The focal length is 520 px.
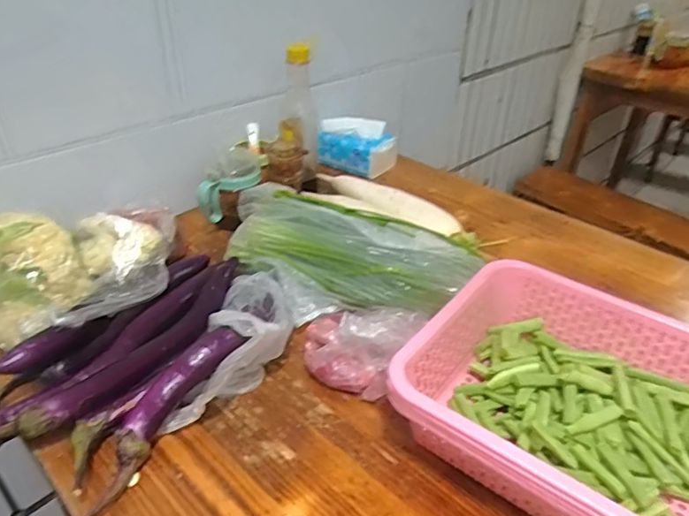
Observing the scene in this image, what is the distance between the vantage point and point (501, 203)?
0.874m

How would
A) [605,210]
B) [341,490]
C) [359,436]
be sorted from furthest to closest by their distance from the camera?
[605,210] → [359,436] → [341,490]

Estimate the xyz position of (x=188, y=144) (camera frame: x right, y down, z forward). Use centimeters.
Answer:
(-25.1, -18.4, 84.3)

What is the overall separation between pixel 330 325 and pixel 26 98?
2.149 feet

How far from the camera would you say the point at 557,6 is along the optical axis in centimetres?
153.7

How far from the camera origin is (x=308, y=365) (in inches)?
21.71

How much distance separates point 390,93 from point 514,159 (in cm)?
69.7

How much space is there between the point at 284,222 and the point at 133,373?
25.0 cm

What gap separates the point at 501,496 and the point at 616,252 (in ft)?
1.602

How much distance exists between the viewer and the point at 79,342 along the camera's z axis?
21.06 inches

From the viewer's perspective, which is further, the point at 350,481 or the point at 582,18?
the point at 582,18

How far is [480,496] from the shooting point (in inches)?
17.73

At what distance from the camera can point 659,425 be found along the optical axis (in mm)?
464

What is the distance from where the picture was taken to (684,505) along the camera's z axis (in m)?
0.433

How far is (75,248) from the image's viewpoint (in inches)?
22.91

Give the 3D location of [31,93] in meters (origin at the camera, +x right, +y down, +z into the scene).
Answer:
(-0.500, -0.263, 0.833)

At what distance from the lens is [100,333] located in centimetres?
54.8

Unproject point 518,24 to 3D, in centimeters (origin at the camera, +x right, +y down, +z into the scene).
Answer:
(45.9, -61.6, 137.4)

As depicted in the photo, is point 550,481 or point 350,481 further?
point 350,481

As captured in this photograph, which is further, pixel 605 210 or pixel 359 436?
pixel 605 210

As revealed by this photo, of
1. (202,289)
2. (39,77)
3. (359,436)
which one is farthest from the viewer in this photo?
(39,77)

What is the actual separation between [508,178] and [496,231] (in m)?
0.972

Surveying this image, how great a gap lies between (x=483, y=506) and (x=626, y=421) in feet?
0.495
